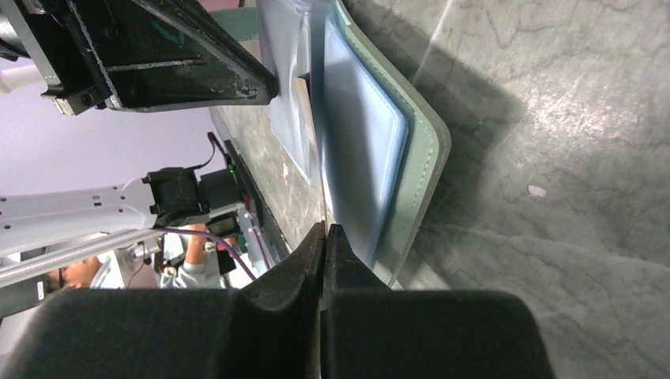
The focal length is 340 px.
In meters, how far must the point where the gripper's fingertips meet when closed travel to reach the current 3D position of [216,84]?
0.099

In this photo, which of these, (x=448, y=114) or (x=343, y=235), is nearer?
(x=448, y=114)

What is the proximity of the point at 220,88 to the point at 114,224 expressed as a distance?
38.2 cm

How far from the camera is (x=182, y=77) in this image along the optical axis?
18.0 centimetres

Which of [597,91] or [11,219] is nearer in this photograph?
[597,91]

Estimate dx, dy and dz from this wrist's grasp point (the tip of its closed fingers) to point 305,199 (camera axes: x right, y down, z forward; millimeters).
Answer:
(-23, -10, 125)

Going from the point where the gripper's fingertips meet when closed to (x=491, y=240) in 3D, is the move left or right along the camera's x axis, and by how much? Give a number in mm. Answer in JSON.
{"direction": "right", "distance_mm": 49}

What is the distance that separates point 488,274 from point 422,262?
0.036m

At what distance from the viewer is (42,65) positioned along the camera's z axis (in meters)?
0.161

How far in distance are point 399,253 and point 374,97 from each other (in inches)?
2.13

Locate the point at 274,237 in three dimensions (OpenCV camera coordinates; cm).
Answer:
(-9.3, 6.9, 48.0)

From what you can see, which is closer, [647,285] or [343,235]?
[647,285]

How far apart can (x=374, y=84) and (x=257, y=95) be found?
0.094 m

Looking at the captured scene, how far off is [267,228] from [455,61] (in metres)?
0.446

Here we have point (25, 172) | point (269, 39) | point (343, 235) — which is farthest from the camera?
point (25, 172)

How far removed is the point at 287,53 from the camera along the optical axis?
15.5 centimetres

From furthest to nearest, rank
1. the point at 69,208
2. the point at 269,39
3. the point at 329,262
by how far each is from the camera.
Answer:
1. the point at 69,208
2. the point at 269,39
3. the point at 329,262

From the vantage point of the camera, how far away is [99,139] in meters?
0.704

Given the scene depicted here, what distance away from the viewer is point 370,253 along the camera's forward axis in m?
0.137

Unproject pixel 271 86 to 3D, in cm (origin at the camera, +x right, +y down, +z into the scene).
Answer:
(-3.6, -5.3, 17.8)

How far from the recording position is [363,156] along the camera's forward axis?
12.6 centimetres

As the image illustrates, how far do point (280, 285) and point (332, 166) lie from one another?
8.4 centimetres

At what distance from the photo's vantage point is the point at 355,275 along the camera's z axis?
88mm

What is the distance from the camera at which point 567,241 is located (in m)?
0.077

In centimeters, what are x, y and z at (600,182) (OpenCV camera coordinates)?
(5.1, -0.1, 6.7)

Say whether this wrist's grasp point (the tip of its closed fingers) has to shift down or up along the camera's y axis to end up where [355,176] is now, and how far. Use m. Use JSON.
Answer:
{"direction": "up", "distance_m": 0.023}

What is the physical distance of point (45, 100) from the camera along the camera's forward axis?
0.625 m
